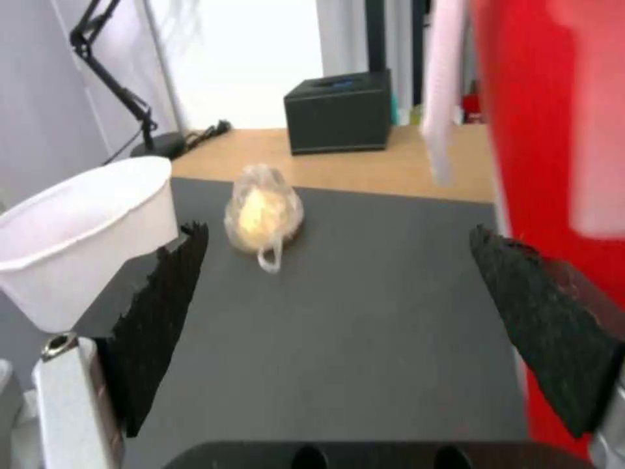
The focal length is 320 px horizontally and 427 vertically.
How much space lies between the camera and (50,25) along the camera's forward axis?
1044mm

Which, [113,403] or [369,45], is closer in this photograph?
[113,403]

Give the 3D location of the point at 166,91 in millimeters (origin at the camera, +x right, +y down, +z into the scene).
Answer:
(-465, -342, 992)

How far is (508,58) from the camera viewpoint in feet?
0.458

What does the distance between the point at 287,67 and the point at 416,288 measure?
608 millimetres

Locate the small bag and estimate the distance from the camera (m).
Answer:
(263, 212), 0.421 m

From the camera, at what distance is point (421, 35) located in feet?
4.074

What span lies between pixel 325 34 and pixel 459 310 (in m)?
0.620

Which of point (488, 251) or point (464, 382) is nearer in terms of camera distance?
point (488, 251)

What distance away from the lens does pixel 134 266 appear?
92mm

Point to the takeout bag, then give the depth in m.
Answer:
(554, 131), 0.117 m

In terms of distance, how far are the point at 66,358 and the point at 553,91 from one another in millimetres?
159

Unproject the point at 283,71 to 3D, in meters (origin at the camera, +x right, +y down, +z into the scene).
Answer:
(-0.078, -0.315, 0.808)

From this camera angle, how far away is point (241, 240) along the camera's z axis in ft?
1.422

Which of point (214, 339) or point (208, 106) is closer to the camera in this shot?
point (214, 339)

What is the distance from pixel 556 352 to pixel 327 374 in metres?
0.221

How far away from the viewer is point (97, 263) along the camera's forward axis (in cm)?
35.2

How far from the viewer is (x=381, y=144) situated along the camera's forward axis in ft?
2.034

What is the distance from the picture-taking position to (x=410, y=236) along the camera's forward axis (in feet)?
1.329
